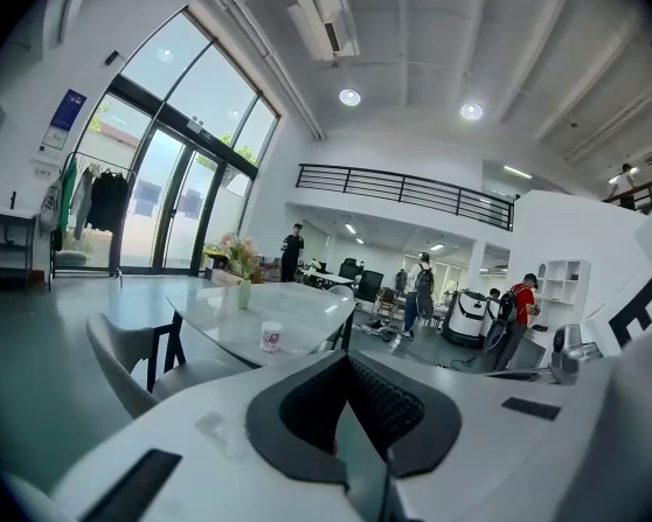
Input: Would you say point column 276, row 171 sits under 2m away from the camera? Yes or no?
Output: No.
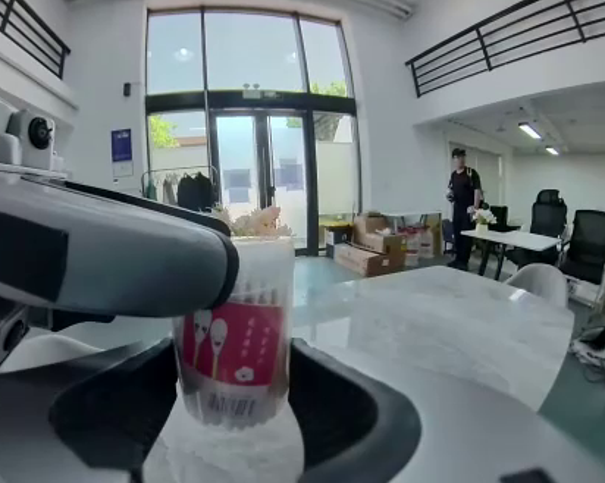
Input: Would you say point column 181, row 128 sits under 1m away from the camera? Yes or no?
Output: No.
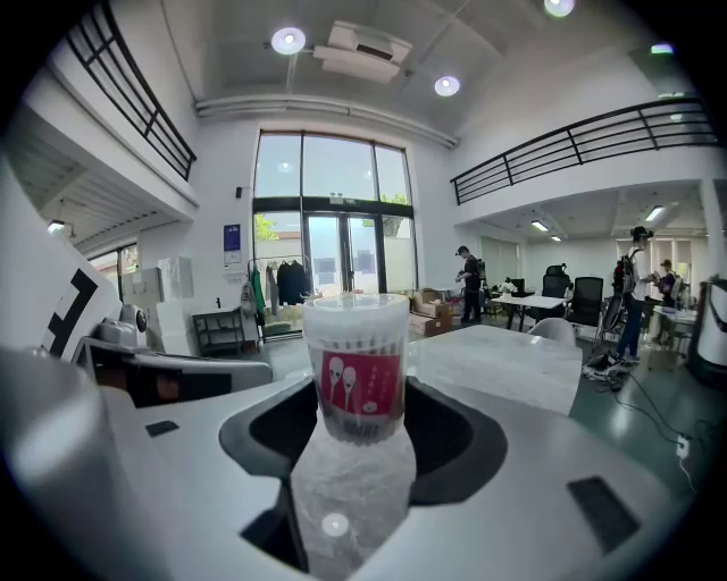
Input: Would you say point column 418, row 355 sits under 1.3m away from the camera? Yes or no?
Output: Yes.
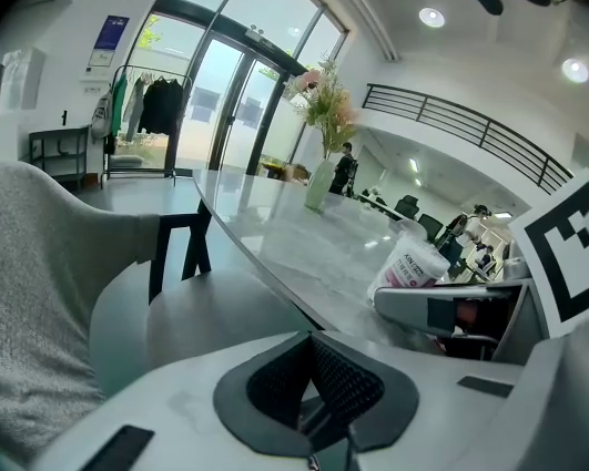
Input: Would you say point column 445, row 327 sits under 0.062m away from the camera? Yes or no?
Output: No.
